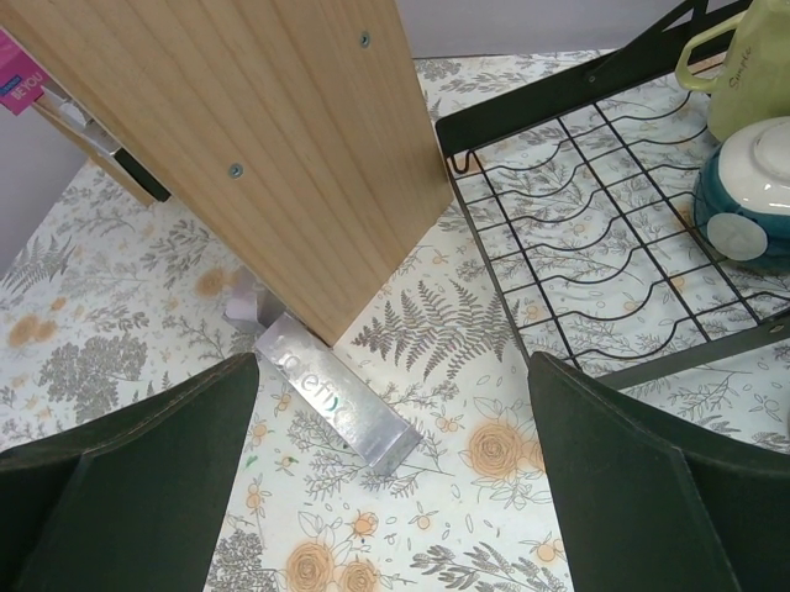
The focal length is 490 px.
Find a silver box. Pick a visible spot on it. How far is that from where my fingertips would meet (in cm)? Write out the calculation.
Where the fingertips would meet: pixel (390, 363), depth ≈ 14.9 cm
Silver box: pixel (365, 422), depth ≈ 37.7 cm
Forward = object depth − fingertip depth = 37.7 − 14.9 = 22.8 cm
Right of the fingertips ≈ -2.1 cm
Down from the fingertips ≈ 7.5 cm
Distance = √(forward² + right² + down²) = √(22.8² + (-2.1)² + 7.5²) = 24.1 cm
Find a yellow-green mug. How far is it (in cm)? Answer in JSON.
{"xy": [749, 93], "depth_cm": 36.8}
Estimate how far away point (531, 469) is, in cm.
36.1
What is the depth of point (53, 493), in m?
0.06
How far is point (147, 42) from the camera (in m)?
0.23
